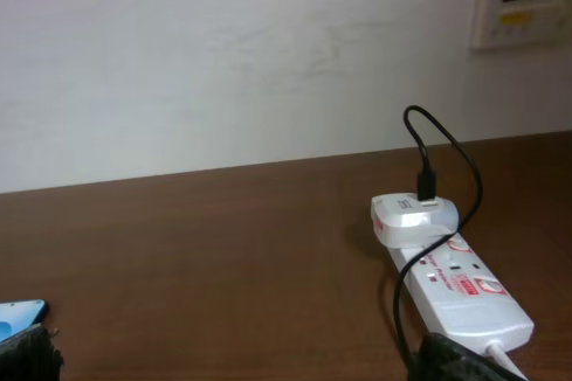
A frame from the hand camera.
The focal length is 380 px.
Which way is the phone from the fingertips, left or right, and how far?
22.6 centimetres to the left

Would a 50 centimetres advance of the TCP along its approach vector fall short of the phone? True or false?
false

